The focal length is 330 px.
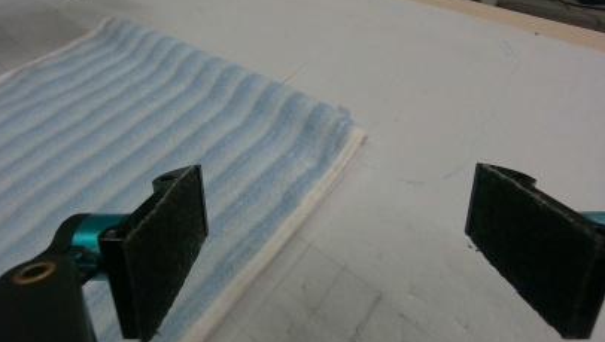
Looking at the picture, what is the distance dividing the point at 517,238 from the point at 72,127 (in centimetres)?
25.4

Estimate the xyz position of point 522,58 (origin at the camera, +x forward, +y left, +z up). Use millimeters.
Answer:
(245, -167, 86)

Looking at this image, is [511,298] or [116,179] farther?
[116,179]

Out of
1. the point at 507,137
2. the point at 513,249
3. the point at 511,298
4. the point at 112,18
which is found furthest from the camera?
the point at 112,18

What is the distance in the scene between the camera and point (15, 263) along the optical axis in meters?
0.157

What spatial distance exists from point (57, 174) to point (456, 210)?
228 mm

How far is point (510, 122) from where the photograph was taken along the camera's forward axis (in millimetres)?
204

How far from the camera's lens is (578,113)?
206 mm

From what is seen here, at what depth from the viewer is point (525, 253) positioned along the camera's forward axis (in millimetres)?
76

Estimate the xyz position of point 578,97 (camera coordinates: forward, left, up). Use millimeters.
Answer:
(215, -185, 49)

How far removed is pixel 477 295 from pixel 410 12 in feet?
0.831

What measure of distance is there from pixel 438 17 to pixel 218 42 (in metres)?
0.196

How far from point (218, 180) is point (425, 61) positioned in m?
0.179

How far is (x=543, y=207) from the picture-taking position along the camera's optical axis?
0.070 meters

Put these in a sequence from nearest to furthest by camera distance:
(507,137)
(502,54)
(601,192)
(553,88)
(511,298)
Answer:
(511,298) → (601,192) → (507,137) → (553,88) → (502,54)

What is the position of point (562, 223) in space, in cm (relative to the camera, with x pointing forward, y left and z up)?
(6.6, -5.3, -1.1)

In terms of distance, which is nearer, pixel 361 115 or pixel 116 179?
pixel 116 179

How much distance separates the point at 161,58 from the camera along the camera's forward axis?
264mm

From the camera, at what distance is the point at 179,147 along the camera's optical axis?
0.201 metres

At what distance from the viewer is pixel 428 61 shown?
24.7 centimetres

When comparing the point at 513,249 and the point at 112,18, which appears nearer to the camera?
the point at 513,249

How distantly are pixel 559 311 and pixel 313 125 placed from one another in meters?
0.160

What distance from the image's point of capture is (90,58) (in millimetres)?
269
